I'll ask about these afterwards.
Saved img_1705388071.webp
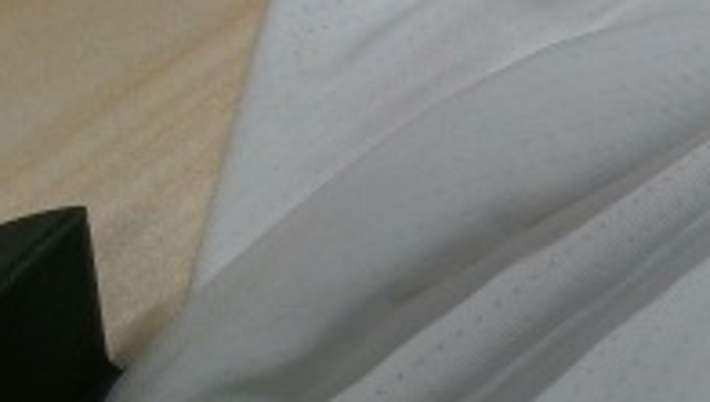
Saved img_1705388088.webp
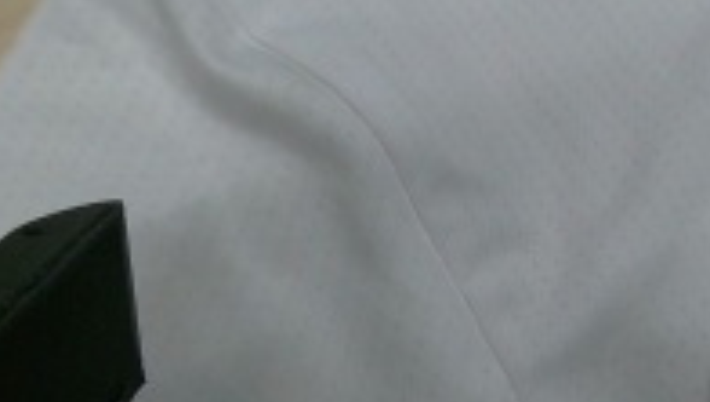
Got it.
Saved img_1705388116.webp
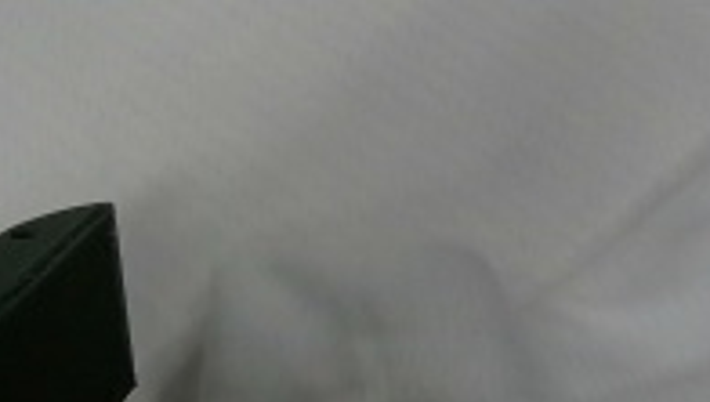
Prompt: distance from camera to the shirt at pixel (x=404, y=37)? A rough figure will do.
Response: 14 cm.

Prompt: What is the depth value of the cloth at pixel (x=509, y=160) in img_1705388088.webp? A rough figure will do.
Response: 14 cm.

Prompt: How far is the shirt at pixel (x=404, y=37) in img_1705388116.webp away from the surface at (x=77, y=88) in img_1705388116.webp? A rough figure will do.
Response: 6 cm.

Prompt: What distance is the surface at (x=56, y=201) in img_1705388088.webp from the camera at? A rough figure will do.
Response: 13 cm.

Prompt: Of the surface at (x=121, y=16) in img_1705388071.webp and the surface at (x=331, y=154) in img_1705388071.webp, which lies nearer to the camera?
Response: The surface at (x=331, y=154) in img_1705388071.webp.

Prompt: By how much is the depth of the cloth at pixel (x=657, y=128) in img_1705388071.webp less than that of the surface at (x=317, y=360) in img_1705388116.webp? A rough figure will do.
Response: 4 cm.

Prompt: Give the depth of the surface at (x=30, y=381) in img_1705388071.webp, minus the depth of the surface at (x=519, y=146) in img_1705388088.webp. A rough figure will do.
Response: -6 cm.

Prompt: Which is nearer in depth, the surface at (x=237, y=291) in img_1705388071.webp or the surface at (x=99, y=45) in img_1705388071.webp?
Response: The surface at (x=237, y=291) in img_1705388071.webp.

